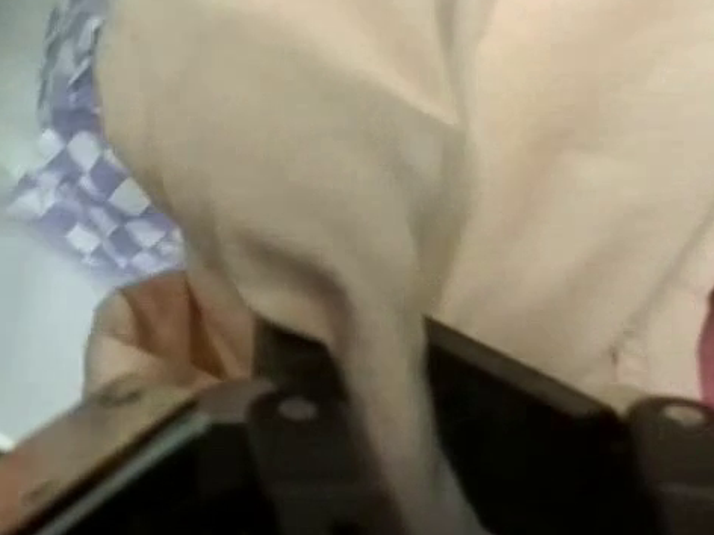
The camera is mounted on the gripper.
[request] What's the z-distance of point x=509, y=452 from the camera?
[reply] Around 0.144 metres
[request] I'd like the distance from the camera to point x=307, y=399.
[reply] Around 0.129 metres
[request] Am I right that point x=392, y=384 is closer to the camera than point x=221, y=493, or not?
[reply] No
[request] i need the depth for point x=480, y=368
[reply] Around 0.145 metres
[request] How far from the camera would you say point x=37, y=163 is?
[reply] Around 0.540 metres
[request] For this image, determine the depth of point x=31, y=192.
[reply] Around 0.536 metres
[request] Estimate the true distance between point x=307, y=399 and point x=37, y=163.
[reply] Around 0.444 metres
